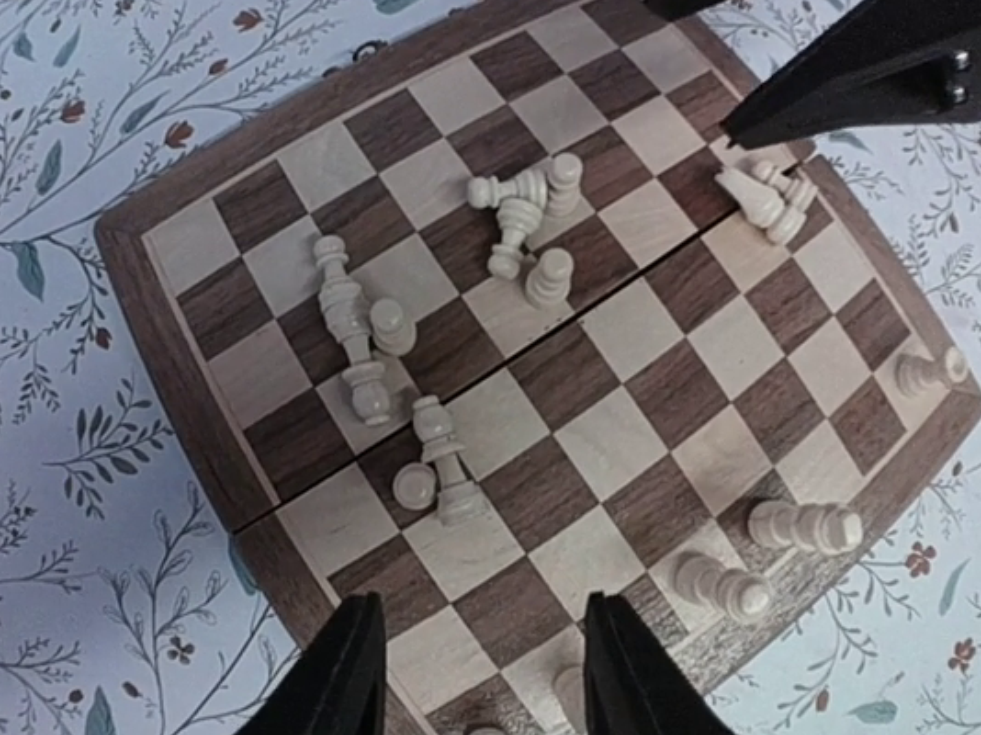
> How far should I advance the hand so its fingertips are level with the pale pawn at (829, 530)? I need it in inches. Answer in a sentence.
Only counting the approach direction, the pale pawn at (829, 530) is forward of the fingertip plane by 2 in.
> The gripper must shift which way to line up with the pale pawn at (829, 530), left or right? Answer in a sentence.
From the hand's current position, the pale pawn at (829, 530) is to the right.
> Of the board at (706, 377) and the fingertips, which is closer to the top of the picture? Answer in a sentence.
The board at (706, 377) is nearer the top of the picture than the fingertips.
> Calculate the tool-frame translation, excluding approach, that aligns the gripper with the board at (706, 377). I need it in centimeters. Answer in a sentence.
The gripper should go 8 cm to the right and 3 cm down.
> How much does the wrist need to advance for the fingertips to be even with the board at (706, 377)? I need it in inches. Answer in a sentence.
In the gripper's forward direction, the gap from the tips to the board at (706, 377) measures 5 in.
